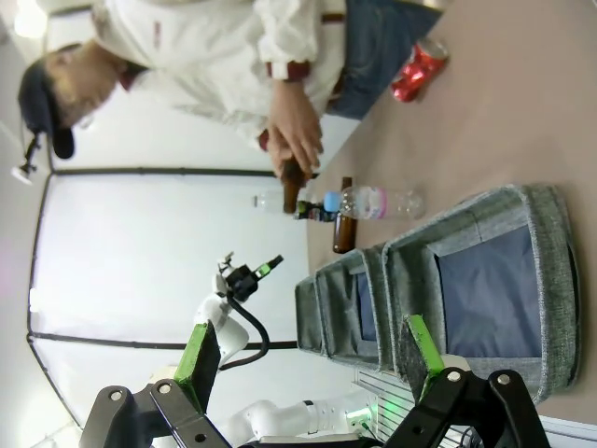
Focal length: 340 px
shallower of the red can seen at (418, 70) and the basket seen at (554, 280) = basket
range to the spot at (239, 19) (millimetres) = 573
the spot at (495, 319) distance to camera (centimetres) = 37
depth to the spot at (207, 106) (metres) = 0.76
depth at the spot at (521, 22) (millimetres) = 299
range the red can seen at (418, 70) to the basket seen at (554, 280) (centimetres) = 39
